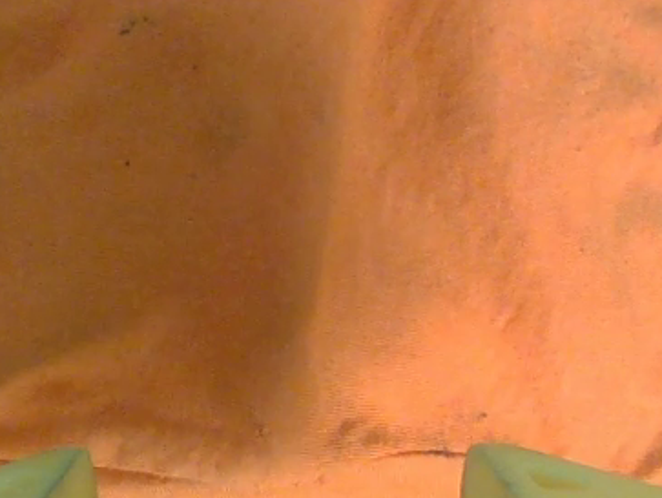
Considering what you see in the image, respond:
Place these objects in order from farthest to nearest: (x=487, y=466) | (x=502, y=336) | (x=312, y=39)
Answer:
(x=502, y=336) → (x=312, y=39) → (x=487, y=466)

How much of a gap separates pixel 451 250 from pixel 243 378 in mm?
55

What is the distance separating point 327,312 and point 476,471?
5.9 centimetres

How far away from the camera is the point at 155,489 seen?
120 millimetres

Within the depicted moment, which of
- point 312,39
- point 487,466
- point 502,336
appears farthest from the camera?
point 502,336

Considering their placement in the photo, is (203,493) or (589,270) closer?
(203,493)

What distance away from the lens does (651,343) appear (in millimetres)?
179

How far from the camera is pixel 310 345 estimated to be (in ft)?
0.46

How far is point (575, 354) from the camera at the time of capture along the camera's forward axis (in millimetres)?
171

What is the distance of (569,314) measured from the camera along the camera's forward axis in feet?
0.55

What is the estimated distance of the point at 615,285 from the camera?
0.565 ft

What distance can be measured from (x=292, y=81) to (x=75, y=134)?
4.2 cm

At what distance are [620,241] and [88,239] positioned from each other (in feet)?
0.40

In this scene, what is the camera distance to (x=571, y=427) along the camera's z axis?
0.567 ft

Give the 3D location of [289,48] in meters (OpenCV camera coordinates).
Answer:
(-0.008, -0.038, 0.134)

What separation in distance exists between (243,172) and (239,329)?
28 millimetres

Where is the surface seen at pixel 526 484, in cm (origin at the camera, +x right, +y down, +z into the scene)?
(2.1, 2.5, 8.0)

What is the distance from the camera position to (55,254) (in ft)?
0.37

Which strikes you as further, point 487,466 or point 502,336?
point 502,336

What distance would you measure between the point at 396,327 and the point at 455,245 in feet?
0.07

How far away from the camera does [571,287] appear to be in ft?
0.55

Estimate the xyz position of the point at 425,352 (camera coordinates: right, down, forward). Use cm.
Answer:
(2.0, 2.2, 15.6)

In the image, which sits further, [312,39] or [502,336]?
[502,336]
